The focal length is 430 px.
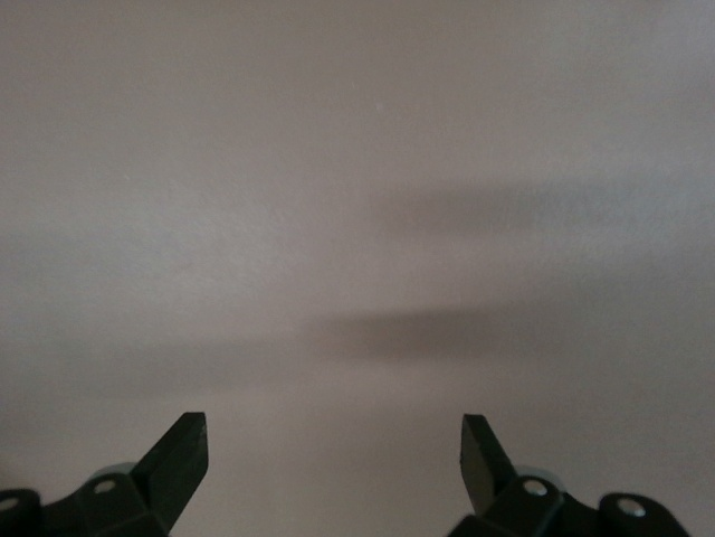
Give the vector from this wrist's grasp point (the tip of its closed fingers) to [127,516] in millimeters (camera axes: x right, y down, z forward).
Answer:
(-38, -12, -75)

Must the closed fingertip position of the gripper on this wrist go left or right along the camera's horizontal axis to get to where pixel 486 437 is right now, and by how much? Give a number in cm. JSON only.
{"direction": "right", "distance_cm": 4.8}

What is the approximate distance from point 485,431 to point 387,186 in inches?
7.45

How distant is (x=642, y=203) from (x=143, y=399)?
371 millimetres

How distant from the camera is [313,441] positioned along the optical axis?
1.011 feet

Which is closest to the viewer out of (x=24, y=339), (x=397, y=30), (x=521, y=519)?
(x=521, y=519)

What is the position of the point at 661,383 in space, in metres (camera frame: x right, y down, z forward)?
(0.210, 0.077, 0.300)

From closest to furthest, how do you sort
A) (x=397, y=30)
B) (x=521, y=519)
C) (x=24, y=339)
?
(x=521, y=519), (x=397, y=30), (x=24, y=339)

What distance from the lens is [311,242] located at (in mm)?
294

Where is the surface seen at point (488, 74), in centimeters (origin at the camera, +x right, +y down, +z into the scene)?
(8.3, -13.0, 28.1)

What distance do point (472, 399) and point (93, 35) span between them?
0.354 metres

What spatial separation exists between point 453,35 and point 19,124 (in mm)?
295

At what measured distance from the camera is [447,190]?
28.9 cm

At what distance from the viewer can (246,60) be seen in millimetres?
283

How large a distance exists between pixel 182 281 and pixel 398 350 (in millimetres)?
156

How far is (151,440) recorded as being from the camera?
31.0cm

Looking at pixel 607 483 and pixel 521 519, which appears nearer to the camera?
pixel 521 519

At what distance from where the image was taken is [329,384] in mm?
304

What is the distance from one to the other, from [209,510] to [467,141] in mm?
319

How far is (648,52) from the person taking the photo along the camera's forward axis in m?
0.278

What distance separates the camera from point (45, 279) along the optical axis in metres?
0.299

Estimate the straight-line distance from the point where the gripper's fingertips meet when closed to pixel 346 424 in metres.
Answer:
0.149

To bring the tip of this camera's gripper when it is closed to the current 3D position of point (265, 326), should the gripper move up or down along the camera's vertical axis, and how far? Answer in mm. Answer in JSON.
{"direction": "up", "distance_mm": 26}

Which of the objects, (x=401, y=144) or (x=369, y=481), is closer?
(x=401, y=144)

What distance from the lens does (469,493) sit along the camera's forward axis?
0.452ft

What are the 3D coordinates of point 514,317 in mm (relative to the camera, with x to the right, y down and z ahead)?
(105, 30, 297)
